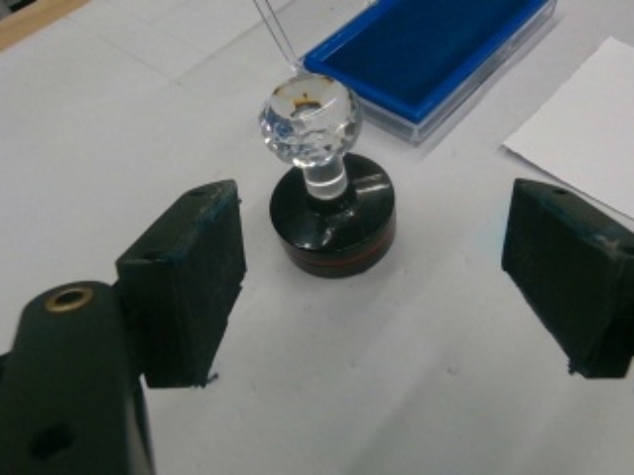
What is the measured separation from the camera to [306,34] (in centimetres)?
28.4

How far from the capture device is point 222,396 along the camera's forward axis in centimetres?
16.5

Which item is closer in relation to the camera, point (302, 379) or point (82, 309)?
point (82, 309)

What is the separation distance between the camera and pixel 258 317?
0.592 feet

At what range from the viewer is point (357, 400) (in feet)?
0.509

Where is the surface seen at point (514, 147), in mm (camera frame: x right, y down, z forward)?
(96, -44, 201)

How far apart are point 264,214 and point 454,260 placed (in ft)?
0.299

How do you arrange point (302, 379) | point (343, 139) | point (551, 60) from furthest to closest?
1. point (551, 60)
2. point (302, 379)
3. point (343, 139)

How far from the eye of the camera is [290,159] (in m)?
0.142

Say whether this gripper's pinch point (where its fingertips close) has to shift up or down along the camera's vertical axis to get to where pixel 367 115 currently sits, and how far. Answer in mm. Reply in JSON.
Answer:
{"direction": "up", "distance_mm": 60}

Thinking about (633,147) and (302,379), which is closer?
(302,379)

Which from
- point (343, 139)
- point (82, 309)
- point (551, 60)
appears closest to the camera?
point (82, 309)

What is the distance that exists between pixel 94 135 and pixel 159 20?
0.118 m

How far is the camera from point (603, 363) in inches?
3.04

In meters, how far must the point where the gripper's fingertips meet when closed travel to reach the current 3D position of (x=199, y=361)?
0.051

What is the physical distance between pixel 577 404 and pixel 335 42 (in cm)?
21.5

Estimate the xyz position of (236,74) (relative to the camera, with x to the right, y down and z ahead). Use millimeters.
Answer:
(-50, -102, 274)

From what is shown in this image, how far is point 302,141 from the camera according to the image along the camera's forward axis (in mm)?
137

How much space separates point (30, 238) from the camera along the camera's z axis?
0.228 metres

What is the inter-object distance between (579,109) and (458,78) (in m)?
0.064

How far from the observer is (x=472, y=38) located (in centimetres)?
23.2

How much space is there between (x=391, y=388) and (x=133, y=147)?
0.195 meters

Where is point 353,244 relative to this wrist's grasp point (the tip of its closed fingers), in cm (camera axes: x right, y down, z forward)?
(0.1, 0.7, 6.1)

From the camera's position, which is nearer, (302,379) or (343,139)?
(343,139)

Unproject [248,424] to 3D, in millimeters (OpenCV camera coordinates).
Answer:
(-24, 68, 158)

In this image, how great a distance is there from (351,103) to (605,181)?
128 mm

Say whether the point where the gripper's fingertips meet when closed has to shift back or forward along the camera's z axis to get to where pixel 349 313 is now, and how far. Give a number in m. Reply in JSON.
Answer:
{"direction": "forward", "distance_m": 0.067}
